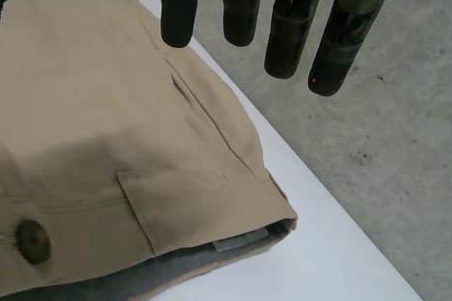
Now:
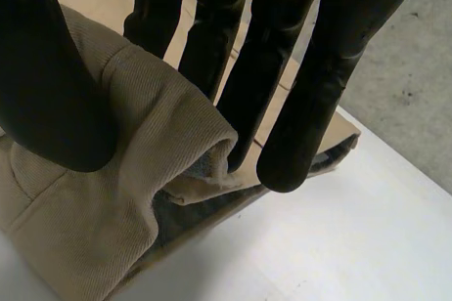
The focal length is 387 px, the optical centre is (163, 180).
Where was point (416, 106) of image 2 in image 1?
[369, 168]
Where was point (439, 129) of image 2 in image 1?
[387, 195]
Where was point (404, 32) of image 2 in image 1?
[368, 94]
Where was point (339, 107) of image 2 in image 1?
[295, 157]
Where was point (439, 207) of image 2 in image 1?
[375, 278]
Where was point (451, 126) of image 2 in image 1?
[399, 194]
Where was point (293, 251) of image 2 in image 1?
out of view
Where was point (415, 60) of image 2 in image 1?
[374, 123]
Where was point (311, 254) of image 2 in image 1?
out of view
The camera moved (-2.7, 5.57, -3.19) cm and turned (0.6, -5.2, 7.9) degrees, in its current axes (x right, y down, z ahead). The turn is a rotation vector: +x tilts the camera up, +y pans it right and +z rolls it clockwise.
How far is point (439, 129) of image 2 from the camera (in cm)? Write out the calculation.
Same point in image 1: (387, 195)
Lens distortion: small
Without the rotation = (387, 195) rotated by (-0.6, 5.2, -7.9) degrees = (437, 165)
Disparity in y = 165 − 129 = 36 px
Pixels from centre = 165 − 180 = -15 px
Depth = (focal length × move down − pixels from centre × move ahead) / disparity = (387 × 5.57 − (-15) × (-3.19)) / 36 = (2155.59 − 47.85) / 36 = 2107.74 / 36 = 58.5 cm
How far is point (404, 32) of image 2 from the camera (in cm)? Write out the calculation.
Same point in image 1: (368, 94)
Lens distortion: small
Without the rotation = (368, 94) rotated by (-0.6, 5.2, -7.9) degrees = (400, 63)
Disparity in y = 63 − 32 = 31 px
Pixels from centre = 63 − 180 = -117 px
Depth = (focal length × move down − pixels from centre × move ahead) / disparity = (387 × 5.57 − (-117) × (-3.19)) / 31 = (2155.59 − 373.23) / 31 = 1782.36 / 31 = 57.5 cm
